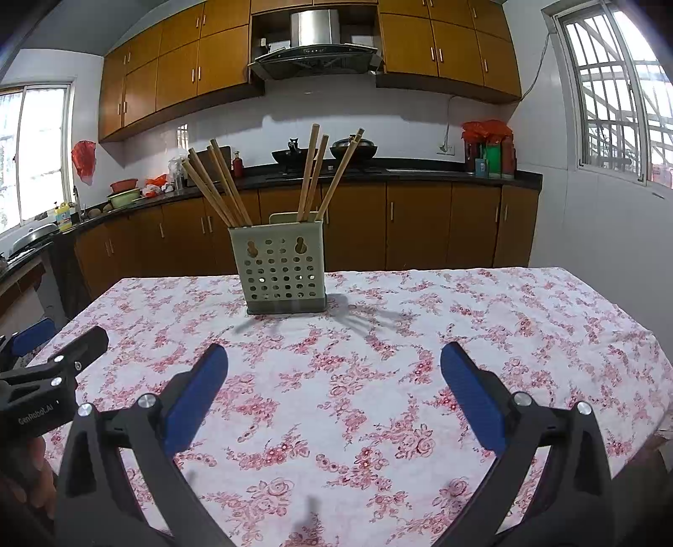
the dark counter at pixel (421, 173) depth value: 1.47 metres
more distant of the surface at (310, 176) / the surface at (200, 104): the surface at (200, 104)
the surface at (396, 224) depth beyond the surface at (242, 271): 1.13 metres
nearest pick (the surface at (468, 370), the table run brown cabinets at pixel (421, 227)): the surface at (468, 370)
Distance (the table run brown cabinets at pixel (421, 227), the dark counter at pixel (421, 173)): 0.35 metres
